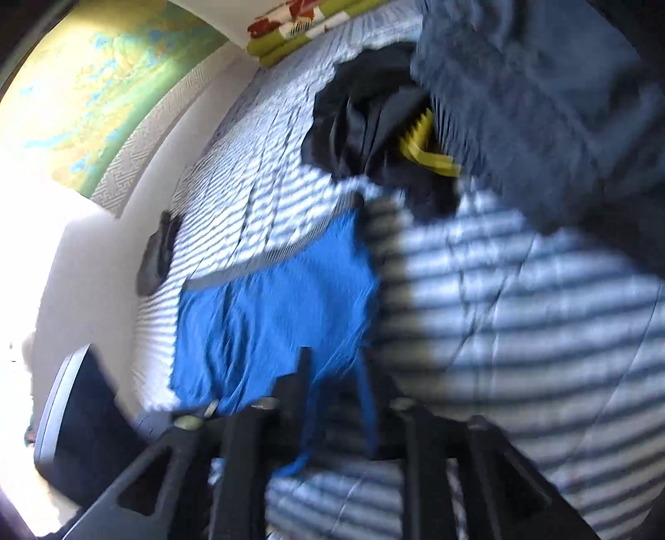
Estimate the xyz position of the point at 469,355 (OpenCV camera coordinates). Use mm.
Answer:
(88, 45, 146)

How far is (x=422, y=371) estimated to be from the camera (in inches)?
6.39

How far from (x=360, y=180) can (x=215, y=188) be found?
47.4 cm

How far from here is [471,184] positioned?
17.6cm

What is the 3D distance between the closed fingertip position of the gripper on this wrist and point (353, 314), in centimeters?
5.6

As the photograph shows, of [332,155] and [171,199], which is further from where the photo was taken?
[171,199]

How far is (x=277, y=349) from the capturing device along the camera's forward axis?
0.22 meters

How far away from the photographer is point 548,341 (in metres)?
0.12

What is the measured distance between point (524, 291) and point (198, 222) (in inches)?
25.29

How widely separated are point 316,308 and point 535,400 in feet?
0.57

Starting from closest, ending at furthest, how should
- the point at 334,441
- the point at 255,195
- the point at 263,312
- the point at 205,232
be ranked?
the point at 334,441
the point at 263,312
the point at 255,195
the point at 205,232

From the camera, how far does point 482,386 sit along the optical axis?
134mm

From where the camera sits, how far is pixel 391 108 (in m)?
0.18

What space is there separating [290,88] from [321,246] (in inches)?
24.19

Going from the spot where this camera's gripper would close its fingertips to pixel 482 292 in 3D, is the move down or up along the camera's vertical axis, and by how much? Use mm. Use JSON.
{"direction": "up", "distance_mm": 32}

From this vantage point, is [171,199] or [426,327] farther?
[171,199]

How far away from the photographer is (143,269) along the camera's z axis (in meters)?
0.65

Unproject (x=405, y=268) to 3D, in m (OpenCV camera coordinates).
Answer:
(0.054, -0.014, 0.195)

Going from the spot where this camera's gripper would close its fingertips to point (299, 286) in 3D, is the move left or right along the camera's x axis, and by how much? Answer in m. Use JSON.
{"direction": "left", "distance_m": 0.033}

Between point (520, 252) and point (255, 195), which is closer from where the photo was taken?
point (520, 252)

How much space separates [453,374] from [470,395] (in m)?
0.02

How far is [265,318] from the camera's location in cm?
23.9

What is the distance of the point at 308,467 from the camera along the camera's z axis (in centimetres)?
18.5

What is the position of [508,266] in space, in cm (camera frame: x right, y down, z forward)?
(11.9, -1.4, 14.5)

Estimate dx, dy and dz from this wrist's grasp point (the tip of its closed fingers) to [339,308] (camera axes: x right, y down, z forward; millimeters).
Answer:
(2, -20, 63)

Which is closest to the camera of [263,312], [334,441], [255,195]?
[334,441]

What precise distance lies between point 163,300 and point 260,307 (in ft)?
1.59
